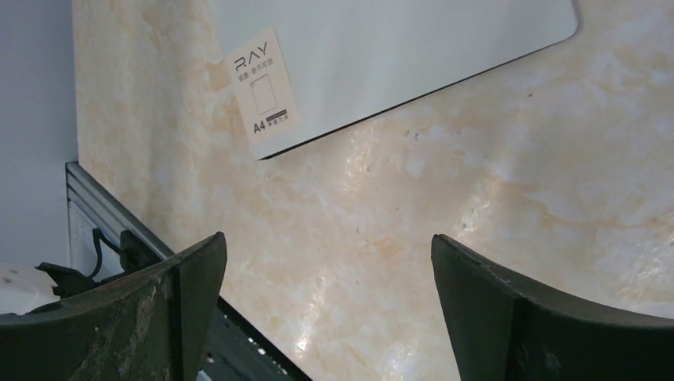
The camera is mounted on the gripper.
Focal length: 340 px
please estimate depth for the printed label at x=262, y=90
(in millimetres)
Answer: 302 mm
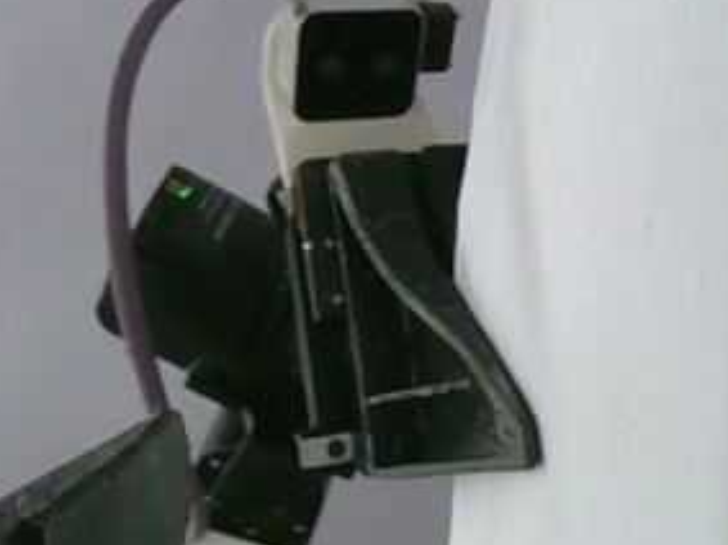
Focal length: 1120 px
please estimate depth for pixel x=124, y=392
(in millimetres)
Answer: 884 mm
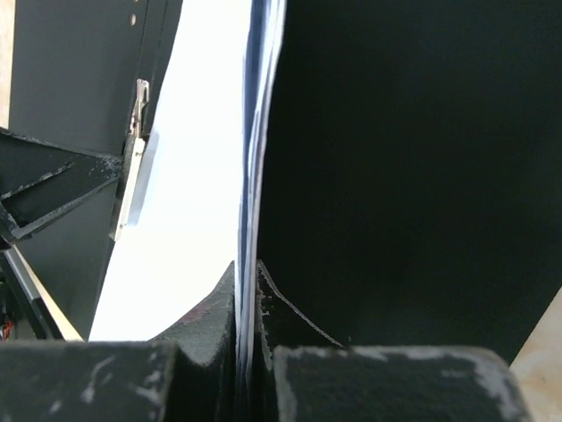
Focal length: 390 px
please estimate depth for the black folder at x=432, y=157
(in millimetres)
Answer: 146 mm
